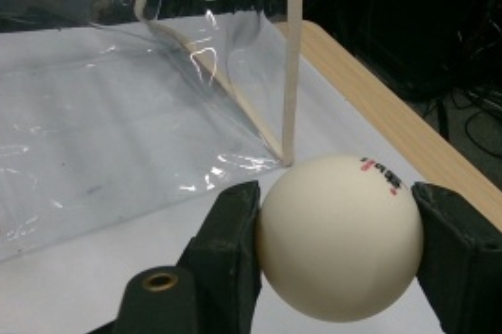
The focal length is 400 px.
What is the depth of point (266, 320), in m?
0.263
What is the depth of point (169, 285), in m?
0.067
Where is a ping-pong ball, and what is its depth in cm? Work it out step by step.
Pixel: (339, 224)
Edge pixels: (339, 155), (339, 322)
Size in pixels = 322 − 155 = 167 px
Physical size ≈ 3.8 cm
Depth = focal length × physical size / size in pixels = 400 × 3.8 / 167 = 9.1 cm
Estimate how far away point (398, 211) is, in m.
0.087
